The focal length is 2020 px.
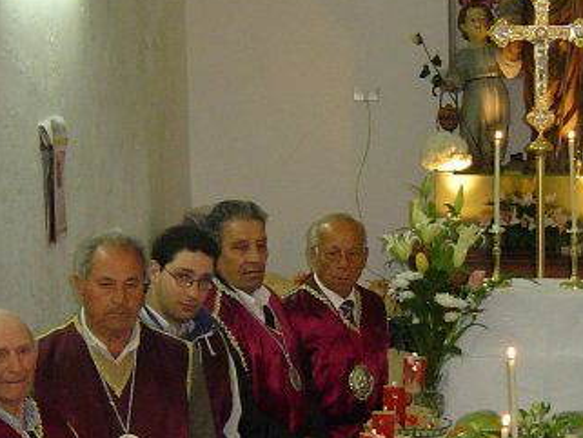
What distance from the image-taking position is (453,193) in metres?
11.7

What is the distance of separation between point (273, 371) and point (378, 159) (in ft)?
18.0

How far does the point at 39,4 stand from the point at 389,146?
4332 millimetres

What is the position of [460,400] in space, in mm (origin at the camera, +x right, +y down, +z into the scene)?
(744, 800, 8864)

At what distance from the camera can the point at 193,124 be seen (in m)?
13.0

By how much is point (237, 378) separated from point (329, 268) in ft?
3.57

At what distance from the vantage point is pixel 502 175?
11.4m

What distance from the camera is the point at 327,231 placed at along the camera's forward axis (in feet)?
26.4

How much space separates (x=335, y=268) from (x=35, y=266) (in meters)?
1.37

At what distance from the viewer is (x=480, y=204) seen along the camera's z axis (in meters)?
11.6

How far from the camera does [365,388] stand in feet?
26.8

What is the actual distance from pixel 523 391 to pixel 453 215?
96 centimetres

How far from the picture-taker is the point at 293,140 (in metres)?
13.0

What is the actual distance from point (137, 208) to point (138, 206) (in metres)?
0.05

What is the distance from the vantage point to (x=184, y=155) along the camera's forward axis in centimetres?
1273

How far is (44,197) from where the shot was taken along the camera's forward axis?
887 cm

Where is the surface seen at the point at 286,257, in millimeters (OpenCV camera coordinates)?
(-35, 245, 12967)

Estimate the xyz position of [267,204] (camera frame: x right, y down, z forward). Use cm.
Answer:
(-15, -9, 1298)
